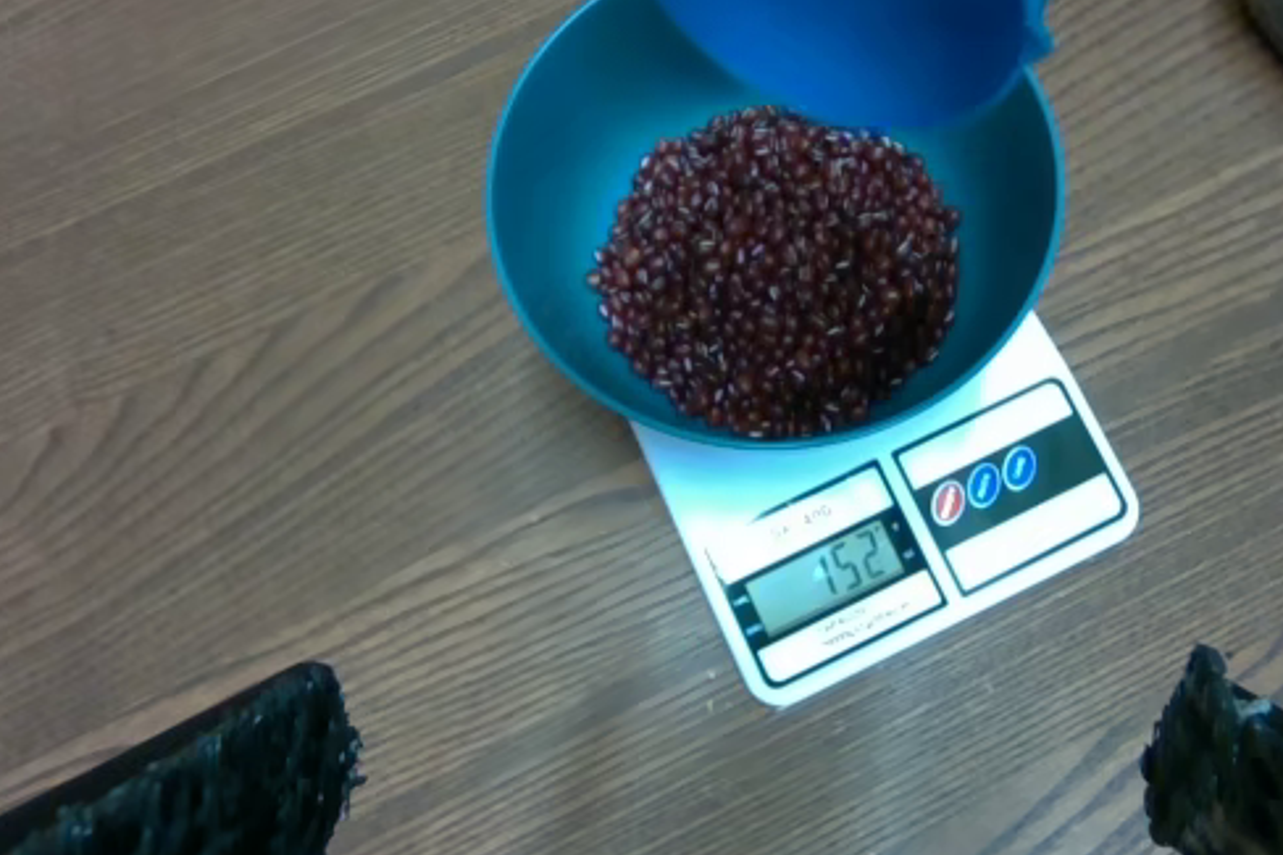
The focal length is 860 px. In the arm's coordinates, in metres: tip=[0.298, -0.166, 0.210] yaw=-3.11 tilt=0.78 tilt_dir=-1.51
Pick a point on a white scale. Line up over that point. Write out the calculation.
White scale: pixel (861, 540)
Where the gripper would land: (779, 706)
Offset right in the image: about 0.028 m
Offset up in the image: about 0.055 m
Image right, in the arm's axes = (cos(yaw), sin(yaw)) = (cos(-3.11), sin(-3.11)) = (-1.000, -0.032)
Image up, in the arm's axes = (-sin(yaw), cos(yaw)) = (0.032, -1.000)
Move = offset right * image right + offset up * image up = 0.028 * (-1.000, -0.032) + 0.055 * (0.032, -1.000) = (-0.026, -0.056) m
Target = tip + move = (0.298, -0.166) + (-0.026, -0.056) = (0.272, -0.222) m
Distance to move = sqrt((-0.026)^2 + (-0.056)^2) = 0.062 m
Lined up before moving (within 0.02 m)? 0.062 >= 0.02, so no
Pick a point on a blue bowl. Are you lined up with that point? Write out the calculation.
Blue bowl: pixel (621, 85)
Where the gripper would land: (779, 706)
Offset right in the image: about -0.054 m
Offset up in the image: about 0.200 m
Image right, in the arm's axes = (cos(yaw), sin(yaw)) = (cos(-3.11), sin(-3.11)) = (-1.000, -0.032)
Image up, in the arm's axes = (-sin(yaw), cos(yaw)) = (0.032, -1.000)
Move = offset right * image right + offset up * image up = -0.054 * (-1.000, -0.032) + 0.200 * (0.032, -1.000) = (0.060, -0.198) m
Target = tip + move = (0.298, -0.166) + (0.060, -0.198) = (0.358, -0.364) m
Distance to move = sqrt(0.060^2 + (-0.198)^2) = 0.207 m
Lined up (within 0.02 m)? 0.207 >= 0.02, so no
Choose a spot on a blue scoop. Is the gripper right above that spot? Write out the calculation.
Blue scoop: pixel (879, 30)
Where the gripper would land: (779, 706)
Offset right in the image: about 0.025 m
Offset up in the image: about 0.152 m
Image right, in the arm's axes = (cos(yaw), sin(yaw)) = (cos(-3.11), sin(-3.11)) = (-1.000, -0.032)
Image up, in the arm's axes = (-sin(yaw), cos(yaw)) = (0.032, -1.000)
Move = offset right * image right + offset up * image up = 0.025 * (-1.000, -0.032) + 0.152 * (0.032, -1.000) = (-0.020, -0.153) m
Target = tip + move = (0.298, -0.166) + (-0.020, -0.153) = (0.278, -0.319) m
Distance to move = sqrt((-0.020)^2 + (-0.153)^2) = 0.154 m
Lined up (within 0.02 m)? 0.154 >= 0.02, so no
